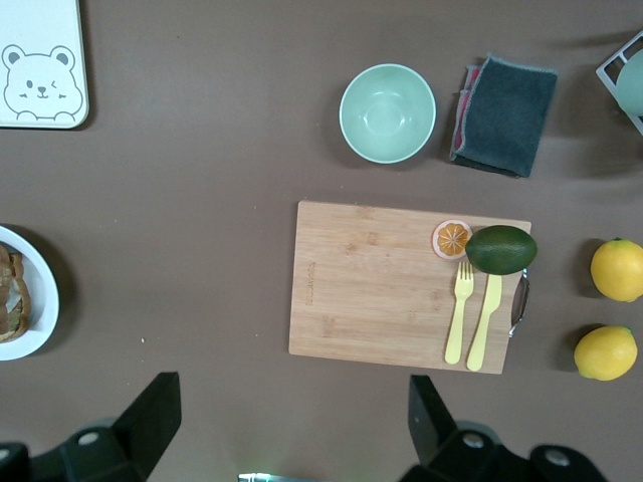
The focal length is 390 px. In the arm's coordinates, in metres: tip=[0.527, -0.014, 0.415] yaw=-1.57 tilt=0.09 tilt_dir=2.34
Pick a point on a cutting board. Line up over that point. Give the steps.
Cutting board: at (374, 300)
Where the gripper would land: (332, 233)
Offset right in the image ~ 0.062 m
Offset up in the image ~ -0.101 m
Image right, in the arm's axes = (cos(yaw), sin(yaw)) = (cos(-1.57), sin(-1.57)) = (0.001, -1.000)
Image up, in the arm's axes = (-sin(yaw), cos(yaw)) = (1.000, 0.001)
Move = offset right * image right + offset up * image up = 0.062 * (0.001, -1.000) + (-0.101) * (1.000, 0.001) = (-0.101, -0.062) m
New position = tip + move = (0.527, -0.014) + (-0.101, -0.062) = (0.426, -0.076) m
Length of the move = sqrt((-0.101)**2 + (-0.062)**2) = 0.119 m
Lined up before moving (within 0.02 m)? 0.119 >= 0.02, so no
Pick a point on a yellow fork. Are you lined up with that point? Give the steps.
Yellow fork: at (463, 291)
Where the gripper would land: (332, 233)
Offset right in the image ~ 0.189 m
Offset up in the image ~ -0.084 m
Image right, in the arm's axes = (cos(yaw), sin(yaw)) = (cos(-1.57), sin(-1.57)) = (0.001, -1.000)
Image up, in the arm's axes = (-sin(yaw), cos(yaw)) = (1.000, 0.001)
Move = offset right * image right + offset up * image up = 0.189 * (0.001, -1.000) + (-0.084) * (1.000, 0.001) = (-0.084, -0.189) m
New position = tip + move = (0.527, -0.014) + (-0.084, -0.189) = (0.443, -0.203) m
Length of the move = sqrt((-0.084)**2 + (-0.189)**2) = 0.207 m
Lined up (within 0.02 m)? 0.207 >= 0.02, so no
